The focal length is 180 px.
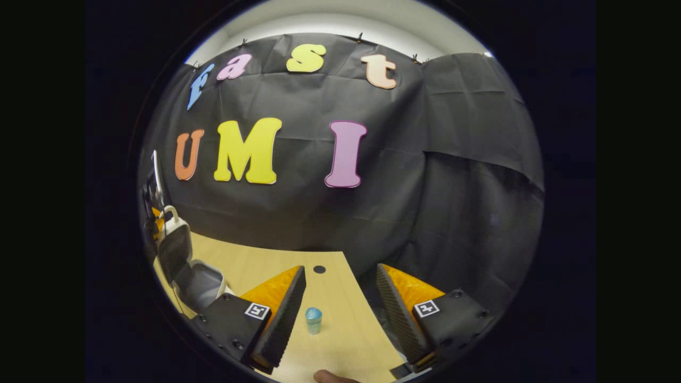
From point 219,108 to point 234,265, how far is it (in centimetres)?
80.5

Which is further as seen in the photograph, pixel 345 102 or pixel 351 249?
pixel 351 249

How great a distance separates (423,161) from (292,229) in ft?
2.456

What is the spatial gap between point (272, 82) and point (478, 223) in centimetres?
115.2

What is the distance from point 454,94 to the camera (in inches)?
22.02

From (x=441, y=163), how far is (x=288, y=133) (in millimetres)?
717

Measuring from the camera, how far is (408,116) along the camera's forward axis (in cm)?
73.1

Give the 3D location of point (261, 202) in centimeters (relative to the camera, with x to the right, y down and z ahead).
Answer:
(-32.3, -2.5, 70.5)

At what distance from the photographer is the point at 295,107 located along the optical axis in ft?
2.018

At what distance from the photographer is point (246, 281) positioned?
1.747 feet

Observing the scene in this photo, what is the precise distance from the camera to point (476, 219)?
569mm

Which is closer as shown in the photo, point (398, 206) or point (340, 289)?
point (340, 289)

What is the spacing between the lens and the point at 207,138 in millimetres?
578

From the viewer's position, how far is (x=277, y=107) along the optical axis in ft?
1.979

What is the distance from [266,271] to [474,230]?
892mm

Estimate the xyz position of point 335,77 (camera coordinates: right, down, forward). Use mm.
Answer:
(-4, -683, 600)

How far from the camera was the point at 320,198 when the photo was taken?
74.2cm

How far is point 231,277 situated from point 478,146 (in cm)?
118.4

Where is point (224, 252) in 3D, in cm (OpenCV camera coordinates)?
(-51.9, 23.5, 66.0)

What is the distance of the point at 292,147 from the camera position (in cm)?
66.1
